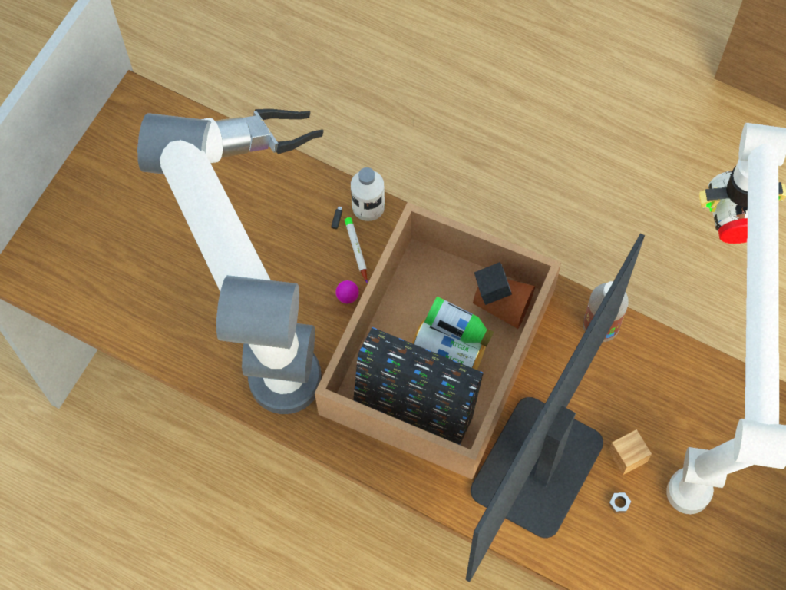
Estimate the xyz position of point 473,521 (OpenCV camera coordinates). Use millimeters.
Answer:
(140, 395, 2593)

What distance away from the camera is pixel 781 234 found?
3584 mm

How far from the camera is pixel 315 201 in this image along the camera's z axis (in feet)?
9.30

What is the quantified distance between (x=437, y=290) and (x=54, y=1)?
1647 mm

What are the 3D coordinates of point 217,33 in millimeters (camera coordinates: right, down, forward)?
(-452, -673, 3819)

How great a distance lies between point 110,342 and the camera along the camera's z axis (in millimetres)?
2729

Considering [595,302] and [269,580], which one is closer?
[595,302]

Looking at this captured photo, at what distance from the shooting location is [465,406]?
2.52 metres

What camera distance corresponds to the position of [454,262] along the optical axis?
9.124 ft

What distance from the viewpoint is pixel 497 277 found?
2.64 metres

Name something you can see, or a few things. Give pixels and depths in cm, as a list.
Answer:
- monitor (546, 441): 239.0 cm
- box (416, 386): 253.1 cm

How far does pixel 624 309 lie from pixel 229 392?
0.72 metres

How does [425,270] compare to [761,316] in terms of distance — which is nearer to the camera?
[761,316]

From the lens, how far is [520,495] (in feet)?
8.53

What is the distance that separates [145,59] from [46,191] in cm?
102.4

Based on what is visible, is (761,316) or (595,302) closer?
(761,316)

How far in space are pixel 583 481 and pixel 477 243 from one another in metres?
0.47

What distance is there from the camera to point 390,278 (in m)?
2.75
